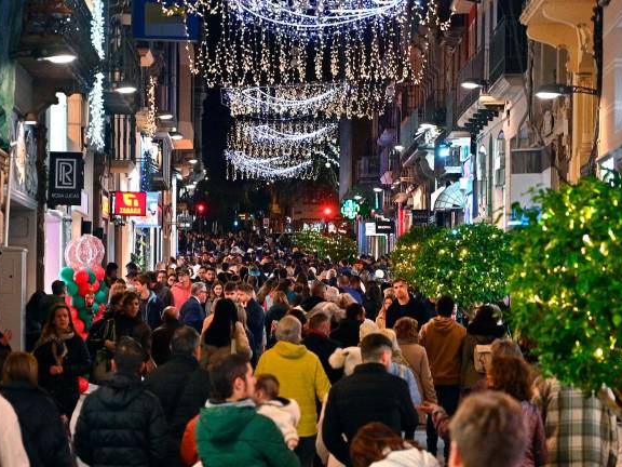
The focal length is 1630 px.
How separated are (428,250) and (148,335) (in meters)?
10.2

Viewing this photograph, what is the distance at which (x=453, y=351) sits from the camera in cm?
1602

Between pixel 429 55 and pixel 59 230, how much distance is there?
31265mm

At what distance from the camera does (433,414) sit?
482 inches

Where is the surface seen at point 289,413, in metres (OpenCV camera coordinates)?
(-0.13, 1.09, 9.90)

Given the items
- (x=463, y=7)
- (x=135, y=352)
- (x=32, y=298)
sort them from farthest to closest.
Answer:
(x=463, y=7) > (x=32, y=298) > (x=135, y=352)

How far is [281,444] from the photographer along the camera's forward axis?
8.40m

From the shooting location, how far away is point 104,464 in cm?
983

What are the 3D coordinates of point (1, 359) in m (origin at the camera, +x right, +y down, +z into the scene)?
(-2.43, 0.99, 12.84)

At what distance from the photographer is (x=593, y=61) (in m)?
26.6

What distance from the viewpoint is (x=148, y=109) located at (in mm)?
49691

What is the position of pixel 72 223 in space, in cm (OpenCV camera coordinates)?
(-513, -22, 3519)

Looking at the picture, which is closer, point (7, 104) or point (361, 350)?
point (361, 350)

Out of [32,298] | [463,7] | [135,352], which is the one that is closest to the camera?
[135,352]

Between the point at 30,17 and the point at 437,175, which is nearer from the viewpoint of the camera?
the point at 30,17

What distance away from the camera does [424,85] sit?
64038 millimetres

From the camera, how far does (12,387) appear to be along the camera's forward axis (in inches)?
395

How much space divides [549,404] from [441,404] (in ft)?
20.1

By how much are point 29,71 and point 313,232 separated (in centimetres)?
4833

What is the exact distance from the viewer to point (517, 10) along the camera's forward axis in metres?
36.1

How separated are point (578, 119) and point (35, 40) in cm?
990

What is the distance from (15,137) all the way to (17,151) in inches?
15.7

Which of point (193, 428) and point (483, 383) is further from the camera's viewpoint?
point (483, 383)
